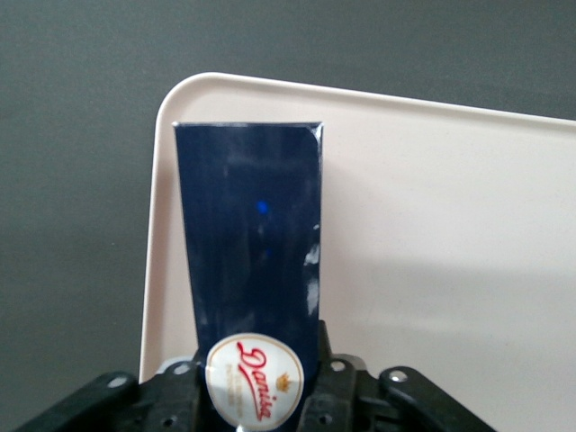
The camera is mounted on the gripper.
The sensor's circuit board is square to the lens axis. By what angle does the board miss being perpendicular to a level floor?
Approximately 83 deg
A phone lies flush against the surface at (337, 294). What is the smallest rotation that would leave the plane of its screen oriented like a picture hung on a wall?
Approximately 89 deg
